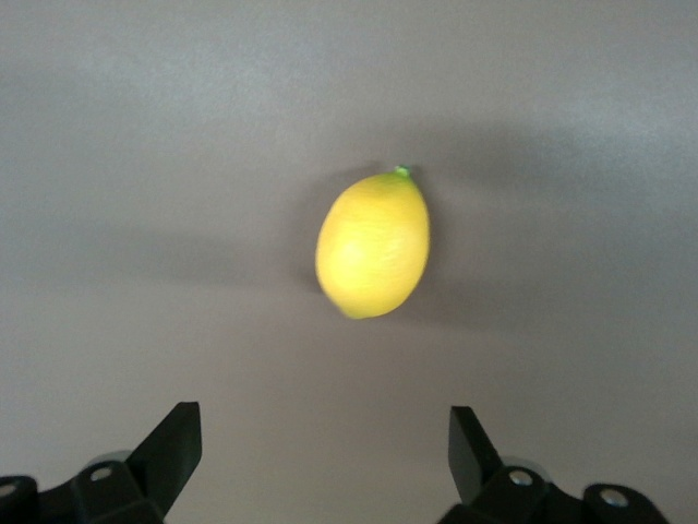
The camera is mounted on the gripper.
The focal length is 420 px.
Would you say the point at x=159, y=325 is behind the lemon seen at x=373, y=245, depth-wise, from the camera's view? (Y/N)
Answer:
Y
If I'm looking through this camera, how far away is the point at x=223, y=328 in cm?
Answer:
29.5
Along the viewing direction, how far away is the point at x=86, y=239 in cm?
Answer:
27.9
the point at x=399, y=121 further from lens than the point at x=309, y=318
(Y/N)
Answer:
N
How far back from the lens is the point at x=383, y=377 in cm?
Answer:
30.2
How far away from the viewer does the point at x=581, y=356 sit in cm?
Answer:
29.0
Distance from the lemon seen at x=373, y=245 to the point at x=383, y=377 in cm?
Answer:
12.9
